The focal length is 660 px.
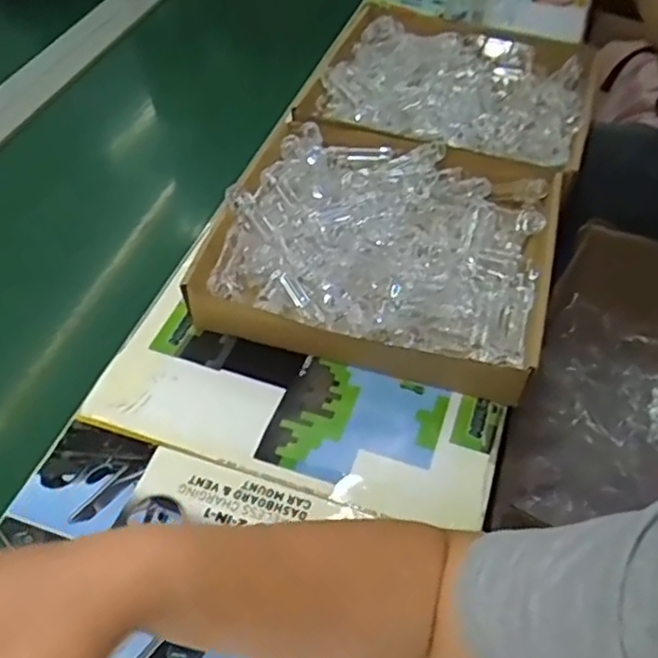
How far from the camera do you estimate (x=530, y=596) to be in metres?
0.311

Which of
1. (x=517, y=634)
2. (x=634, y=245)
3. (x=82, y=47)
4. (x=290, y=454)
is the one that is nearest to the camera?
(x=517, y=634)

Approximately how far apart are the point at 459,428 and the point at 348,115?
16.07 inches

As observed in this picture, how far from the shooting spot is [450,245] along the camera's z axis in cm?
61.6

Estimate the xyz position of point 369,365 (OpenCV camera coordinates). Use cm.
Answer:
(3.5, 3.2, 56.8)

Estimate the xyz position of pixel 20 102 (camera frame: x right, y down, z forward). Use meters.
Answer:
(-0.396, -0.291, 0.847)

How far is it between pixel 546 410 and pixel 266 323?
450 millimetres

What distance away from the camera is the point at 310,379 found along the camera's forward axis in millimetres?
576

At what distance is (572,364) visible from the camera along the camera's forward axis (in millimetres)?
837

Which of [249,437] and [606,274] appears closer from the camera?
[249,437]

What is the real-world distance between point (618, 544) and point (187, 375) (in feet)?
1.244

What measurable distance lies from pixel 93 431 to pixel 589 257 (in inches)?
25.57

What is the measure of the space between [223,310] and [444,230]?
22.4cm

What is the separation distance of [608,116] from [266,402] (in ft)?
3.521

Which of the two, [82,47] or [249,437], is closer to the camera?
[249,437]

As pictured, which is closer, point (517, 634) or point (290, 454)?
point (517, 634)

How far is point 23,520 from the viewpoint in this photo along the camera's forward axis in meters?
0.486

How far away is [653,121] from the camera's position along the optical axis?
831 mm

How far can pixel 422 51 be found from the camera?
856 millimetres

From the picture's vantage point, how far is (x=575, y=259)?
0.881 metres

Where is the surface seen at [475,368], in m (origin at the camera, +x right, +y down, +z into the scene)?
(0.118, 0.032, 0.528)

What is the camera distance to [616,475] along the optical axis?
790 millimetres

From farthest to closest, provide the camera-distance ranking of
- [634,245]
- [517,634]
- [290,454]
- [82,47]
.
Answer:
[82,47]
[634,245]
[290,454]
[517,634]
